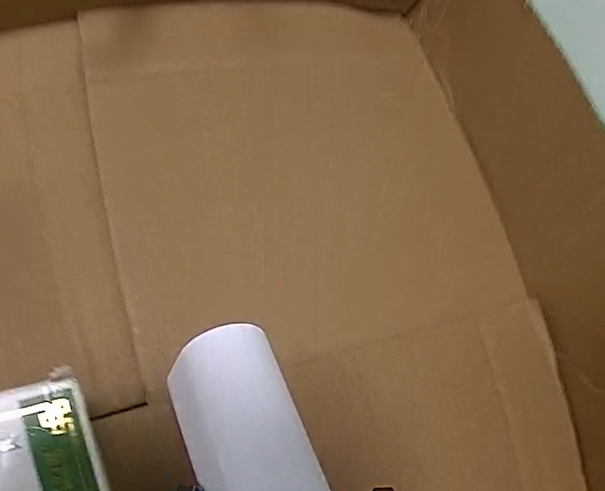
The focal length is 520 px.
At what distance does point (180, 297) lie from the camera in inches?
6.28

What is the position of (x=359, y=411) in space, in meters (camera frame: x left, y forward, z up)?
(-0.019, 0.163, -0.053)

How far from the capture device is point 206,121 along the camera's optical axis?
18.9 cm

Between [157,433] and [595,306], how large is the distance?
166mm

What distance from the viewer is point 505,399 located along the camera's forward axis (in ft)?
0.60

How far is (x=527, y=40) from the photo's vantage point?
19.4cm

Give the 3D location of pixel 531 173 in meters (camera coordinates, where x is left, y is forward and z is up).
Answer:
(-0.095, 0.202, 0.034)

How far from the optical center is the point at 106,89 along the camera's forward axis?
181 mm

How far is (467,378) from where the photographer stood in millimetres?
181

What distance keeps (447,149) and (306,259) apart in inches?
3.62

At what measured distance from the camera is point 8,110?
0.17m

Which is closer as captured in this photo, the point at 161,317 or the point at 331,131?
the point at 161,317

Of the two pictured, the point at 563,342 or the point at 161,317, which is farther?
the point at 563,342

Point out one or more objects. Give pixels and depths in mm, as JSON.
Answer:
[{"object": "open cardboard box", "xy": [568, 219], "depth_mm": 189}]

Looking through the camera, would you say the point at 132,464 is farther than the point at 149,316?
No

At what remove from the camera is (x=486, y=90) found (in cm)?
21.8

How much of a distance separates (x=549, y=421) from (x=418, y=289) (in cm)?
7.9

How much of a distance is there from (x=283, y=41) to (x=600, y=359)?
7.28 inches
